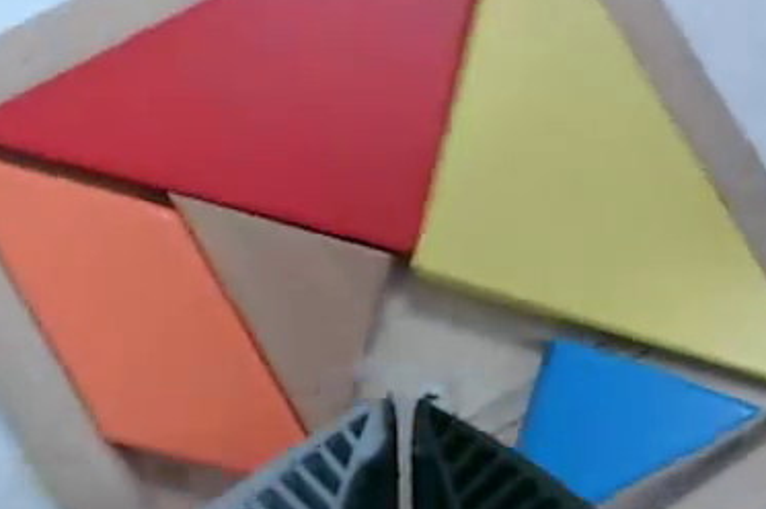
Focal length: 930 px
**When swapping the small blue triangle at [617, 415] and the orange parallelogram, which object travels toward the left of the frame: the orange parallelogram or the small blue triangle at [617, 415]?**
the small blue triangle

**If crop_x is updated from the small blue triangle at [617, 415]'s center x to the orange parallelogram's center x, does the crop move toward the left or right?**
left

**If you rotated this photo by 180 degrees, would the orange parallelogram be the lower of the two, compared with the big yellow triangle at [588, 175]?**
no

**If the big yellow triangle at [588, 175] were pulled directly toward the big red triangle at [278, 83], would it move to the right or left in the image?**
left

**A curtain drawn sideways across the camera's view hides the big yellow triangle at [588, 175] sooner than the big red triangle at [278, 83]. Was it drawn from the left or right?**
right

